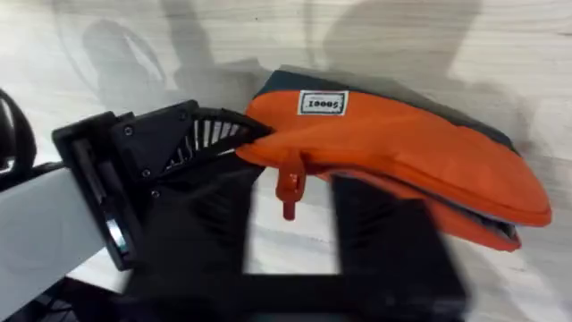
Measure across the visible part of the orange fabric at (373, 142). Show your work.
Real size ≈ 20.8 cm
Edges: (247, 114), (536, 180)
Apparent size = √((536 − 247)² + (180 − 114)²) = 296 px
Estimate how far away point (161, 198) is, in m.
0.224
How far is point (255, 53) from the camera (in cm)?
29.3
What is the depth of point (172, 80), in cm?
33.5
